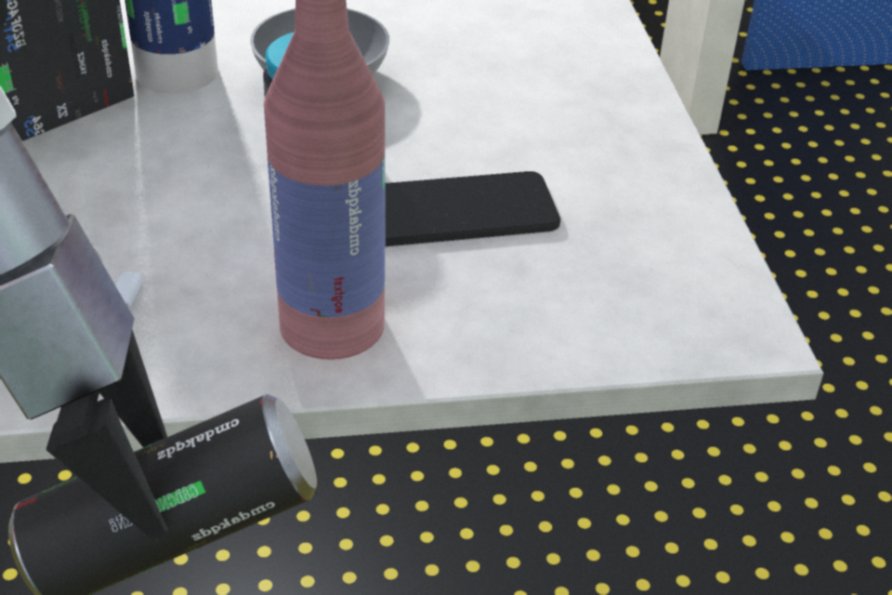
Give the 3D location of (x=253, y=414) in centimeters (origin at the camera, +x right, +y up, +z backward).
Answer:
(-8.7, -5.3, -56.4)

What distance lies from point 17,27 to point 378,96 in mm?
393

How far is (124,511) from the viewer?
535 millimetres

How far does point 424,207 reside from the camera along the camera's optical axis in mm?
1001

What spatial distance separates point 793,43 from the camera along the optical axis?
2.740 metres

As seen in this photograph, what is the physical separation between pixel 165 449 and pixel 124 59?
0.619 m

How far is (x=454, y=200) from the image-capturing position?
1.010m

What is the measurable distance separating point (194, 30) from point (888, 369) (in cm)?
139.4

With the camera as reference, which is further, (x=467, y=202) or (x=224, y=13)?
(x=224, y=13)

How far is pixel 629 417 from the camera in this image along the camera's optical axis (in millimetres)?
1955

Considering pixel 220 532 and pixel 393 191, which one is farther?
pixel 393 191

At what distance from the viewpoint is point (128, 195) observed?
1.014 metres

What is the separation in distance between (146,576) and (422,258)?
3.037 feet

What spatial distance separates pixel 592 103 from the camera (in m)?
1.144

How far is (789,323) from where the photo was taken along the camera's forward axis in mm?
922

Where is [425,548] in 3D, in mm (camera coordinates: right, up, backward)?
(-29, -351, -1751)

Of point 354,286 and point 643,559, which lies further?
point 643,559

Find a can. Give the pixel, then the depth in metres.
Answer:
(189, 494), 0.555 metres
